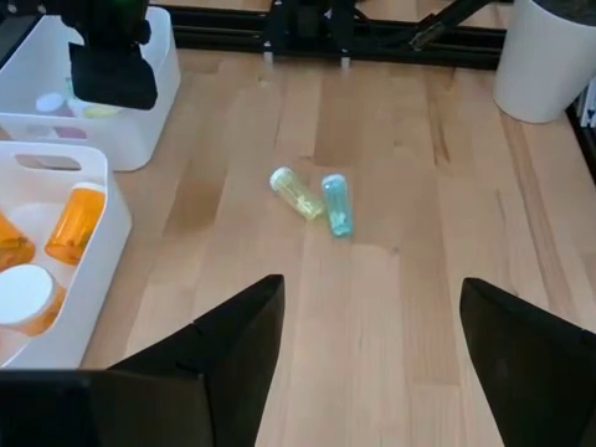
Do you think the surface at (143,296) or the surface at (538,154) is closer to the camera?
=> The surface at (143,296)
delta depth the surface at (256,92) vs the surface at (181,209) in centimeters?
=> 10.3cm
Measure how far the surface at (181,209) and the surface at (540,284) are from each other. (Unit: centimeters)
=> 36.8cm
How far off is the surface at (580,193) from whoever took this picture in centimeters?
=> 42.9cm
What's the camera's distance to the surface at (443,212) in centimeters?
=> 41.8cm
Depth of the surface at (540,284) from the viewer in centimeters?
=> 36.7cm
